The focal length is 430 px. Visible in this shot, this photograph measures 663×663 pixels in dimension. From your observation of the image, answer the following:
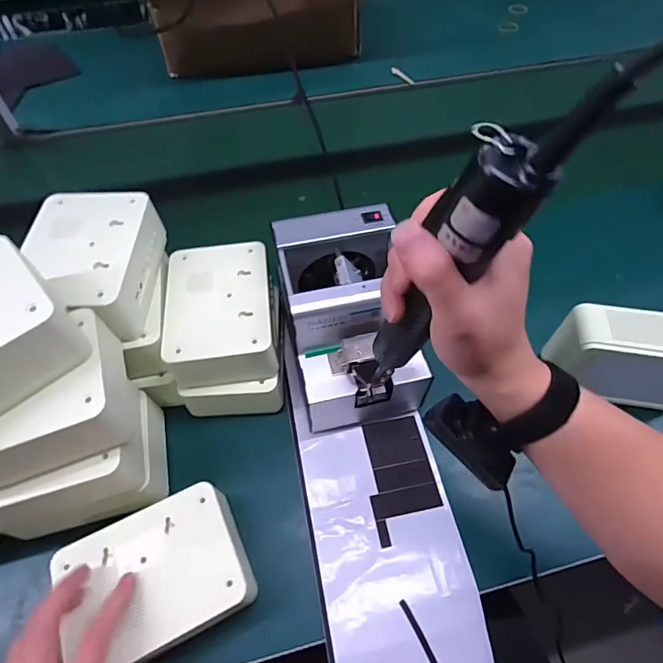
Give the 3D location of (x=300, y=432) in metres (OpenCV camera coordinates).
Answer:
(-0.034, 0.109, 0.468)

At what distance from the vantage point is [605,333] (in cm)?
41.6

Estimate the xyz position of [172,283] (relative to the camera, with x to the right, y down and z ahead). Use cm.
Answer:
(-16.2, -4.9, 44.0)

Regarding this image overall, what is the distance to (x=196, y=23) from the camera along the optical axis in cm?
81.0

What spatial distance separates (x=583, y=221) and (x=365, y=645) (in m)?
0.795

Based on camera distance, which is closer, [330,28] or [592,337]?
[592,337]

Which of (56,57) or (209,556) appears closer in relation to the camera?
(209,556)

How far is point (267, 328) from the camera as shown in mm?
411

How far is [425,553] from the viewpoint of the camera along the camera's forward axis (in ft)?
1.326

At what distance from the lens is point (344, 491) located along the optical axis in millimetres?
437

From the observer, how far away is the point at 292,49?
0.853 m

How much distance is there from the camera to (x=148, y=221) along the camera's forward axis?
0.424 meters

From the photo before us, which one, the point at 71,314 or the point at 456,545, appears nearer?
the point at 71,314

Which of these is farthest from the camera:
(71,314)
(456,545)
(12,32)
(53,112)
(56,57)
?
(12,32)

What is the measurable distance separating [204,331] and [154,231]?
0.117m

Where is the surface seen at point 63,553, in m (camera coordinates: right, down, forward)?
(-0.222, 0.183, 0.358)

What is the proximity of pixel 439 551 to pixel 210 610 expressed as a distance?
207mm

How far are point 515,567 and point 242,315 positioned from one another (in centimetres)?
34.6

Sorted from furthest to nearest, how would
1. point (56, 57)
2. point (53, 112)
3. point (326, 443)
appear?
point (56, 57) > point (53, 112) > point (326, 443)

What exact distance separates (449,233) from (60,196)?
397 mm

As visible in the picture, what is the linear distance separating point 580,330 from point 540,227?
0.528 metres

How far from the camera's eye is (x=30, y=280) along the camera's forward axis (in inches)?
11.54

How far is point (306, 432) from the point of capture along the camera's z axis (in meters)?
0.468
